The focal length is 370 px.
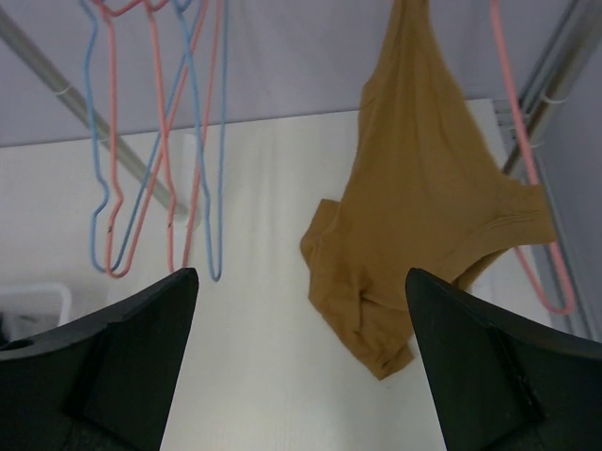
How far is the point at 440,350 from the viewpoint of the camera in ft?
0.374

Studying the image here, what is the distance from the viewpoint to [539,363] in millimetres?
67

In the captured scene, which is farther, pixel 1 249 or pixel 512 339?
pixel 1 249

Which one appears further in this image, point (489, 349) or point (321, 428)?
point (321, 428)

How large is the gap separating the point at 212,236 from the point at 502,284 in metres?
0.491

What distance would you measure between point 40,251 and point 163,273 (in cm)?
27.4

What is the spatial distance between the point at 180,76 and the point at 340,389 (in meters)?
0.582

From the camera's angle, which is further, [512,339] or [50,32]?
[50,32]

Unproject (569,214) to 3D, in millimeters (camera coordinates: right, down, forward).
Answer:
(439, -25, 604)

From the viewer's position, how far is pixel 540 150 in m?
0.674

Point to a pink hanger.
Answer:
[530, 169]

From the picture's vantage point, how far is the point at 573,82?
0.297 metres

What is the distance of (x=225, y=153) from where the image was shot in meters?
0.748

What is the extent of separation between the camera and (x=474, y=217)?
317 mm

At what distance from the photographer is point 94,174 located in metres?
0.778

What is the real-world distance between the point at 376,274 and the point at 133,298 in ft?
1.608

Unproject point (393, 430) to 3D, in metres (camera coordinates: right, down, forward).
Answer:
(0.123, 0.278, 0.505)

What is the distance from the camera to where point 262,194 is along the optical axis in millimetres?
694
